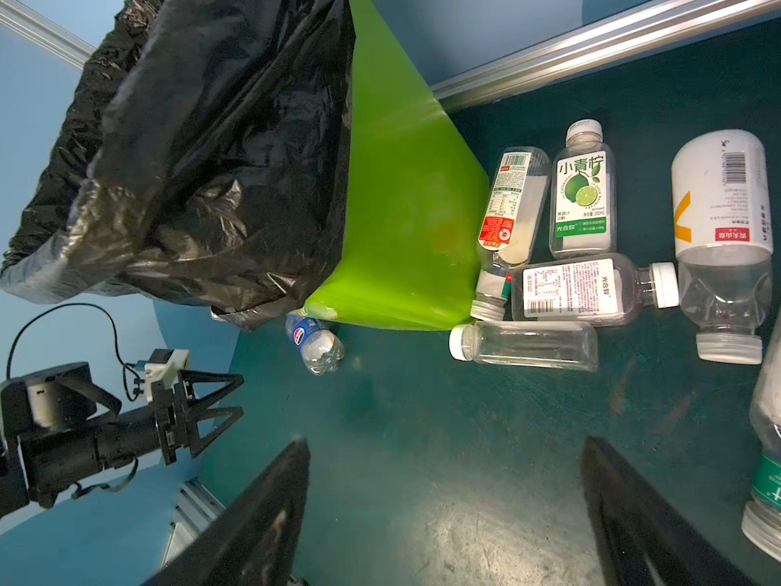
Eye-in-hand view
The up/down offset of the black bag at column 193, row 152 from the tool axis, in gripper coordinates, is 0.066 metres up.
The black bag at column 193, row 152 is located 0.151 metres from the end effector's fingertips.
